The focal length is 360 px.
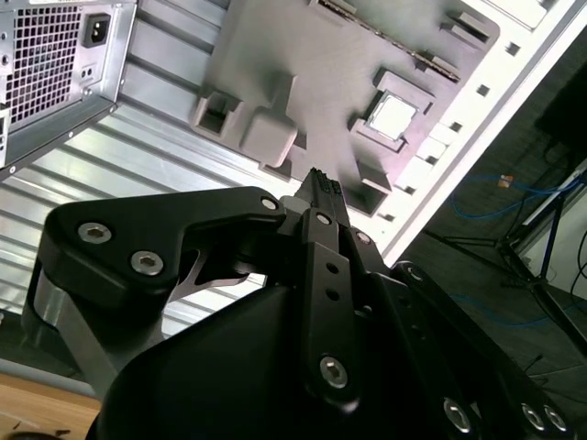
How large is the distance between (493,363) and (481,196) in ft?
4.643

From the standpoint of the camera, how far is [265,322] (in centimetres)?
7.7

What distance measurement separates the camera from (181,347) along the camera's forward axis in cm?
6.3

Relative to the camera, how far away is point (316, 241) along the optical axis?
10.8 centimetres

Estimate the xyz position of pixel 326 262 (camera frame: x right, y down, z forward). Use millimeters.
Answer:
(9, 12, 98)

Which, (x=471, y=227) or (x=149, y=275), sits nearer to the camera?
(x=149, y=275)

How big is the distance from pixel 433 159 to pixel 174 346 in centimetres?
36.9

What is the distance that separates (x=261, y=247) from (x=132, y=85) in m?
0.308

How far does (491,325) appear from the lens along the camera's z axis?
1.701 metres

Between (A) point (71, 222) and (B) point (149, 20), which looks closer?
(A) point (71, 222)

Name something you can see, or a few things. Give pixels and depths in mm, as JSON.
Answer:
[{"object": "block", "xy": [393, 116], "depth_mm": 337}]

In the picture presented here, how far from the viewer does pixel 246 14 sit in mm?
309

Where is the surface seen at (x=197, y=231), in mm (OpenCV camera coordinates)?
(-24, 3, 93)

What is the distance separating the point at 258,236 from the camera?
0.113m

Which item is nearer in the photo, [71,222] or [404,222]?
[71,222]

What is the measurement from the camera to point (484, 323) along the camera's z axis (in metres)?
1.690

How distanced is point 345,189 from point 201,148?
0.159m

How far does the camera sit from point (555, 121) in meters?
1.178
